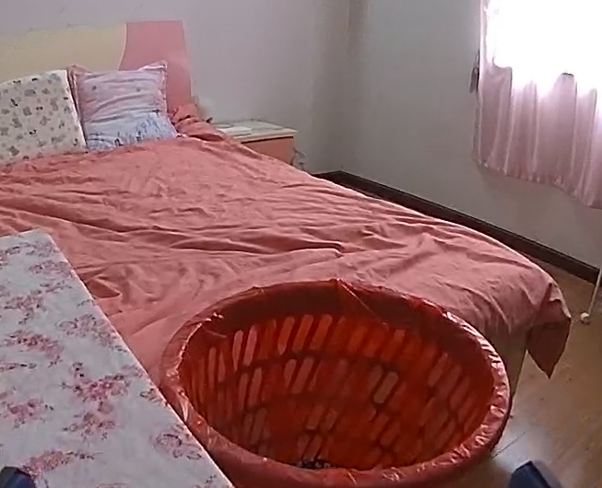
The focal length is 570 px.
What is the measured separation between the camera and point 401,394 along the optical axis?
566 mm

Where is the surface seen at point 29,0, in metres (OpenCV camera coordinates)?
(-1.202, -1.149, 2.195)

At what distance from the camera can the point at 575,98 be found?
2.307 metres

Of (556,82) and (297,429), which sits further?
(556,82)

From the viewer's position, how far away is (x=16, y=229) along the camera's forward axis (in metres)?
1.466

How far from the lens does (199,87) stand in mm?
2899

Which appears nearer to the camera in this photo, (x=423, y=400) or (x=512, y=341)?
(x=423, y=400)

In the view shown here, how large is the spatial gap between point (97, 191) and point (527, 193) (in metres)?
2.004

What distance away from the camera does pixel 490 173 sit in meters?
2.818

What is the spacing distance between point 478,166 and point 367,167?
80.3 cm

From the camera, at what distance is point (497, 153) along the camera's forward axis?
2695 millimetres

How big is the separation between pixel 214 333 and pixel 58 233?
109.0cm

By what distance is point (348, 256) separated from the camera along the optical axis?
1.302 m

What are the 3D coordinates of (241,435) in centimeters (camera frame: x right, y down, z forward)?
(-6.2, 19.9, 56.7)

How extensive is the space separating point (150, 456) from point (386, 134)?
3.151m

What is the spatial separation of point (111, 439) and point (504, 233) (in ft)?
9.045

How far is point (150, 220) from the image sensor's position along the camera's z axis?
1.541 m

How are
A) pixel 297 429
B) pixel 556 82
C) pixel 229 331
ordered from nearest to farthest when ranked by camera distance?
pixel 229 331 → pixel 297 429 → pixel 556 82

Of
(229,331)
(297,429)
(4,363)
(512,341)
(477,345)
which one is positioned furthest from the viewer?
(512,341)

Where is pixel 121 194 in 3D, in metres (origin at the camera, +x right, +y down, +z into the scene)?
(-0.575, -0.168, 1.761)

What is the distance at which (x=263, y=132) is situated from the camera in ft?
9.365

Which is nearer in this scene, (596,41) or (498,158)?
(596,41)

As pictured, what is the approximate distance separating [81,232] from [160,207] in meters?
0.273
